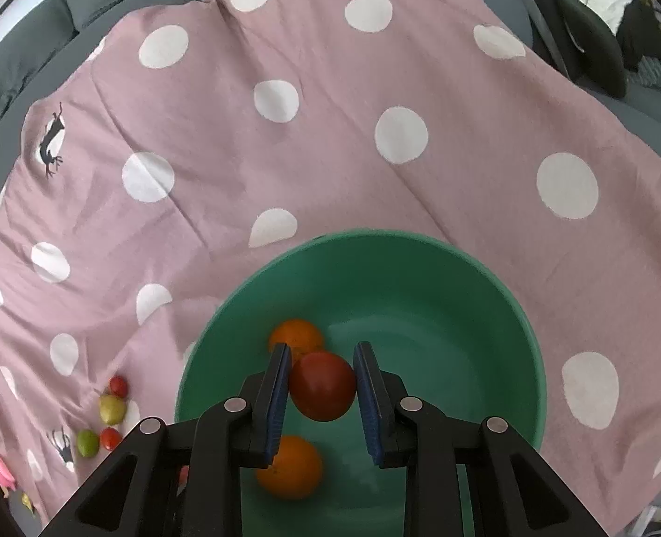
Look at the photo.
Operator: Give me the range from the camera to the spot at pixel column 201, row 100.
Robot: 11.2 in or so.
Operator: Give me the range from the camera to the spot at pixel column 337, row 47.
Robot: 11.3 in or so.
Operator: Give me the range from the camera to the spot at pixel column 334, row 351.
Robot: 8.6 in or so.
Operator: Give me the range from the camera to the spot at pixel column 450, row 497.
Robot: 1.7 in or so.
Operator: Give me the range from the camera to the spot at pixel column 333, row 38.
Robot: 11.1 in or so.
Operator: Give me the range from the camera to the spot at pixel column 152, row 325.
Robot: 11.7 in or so.
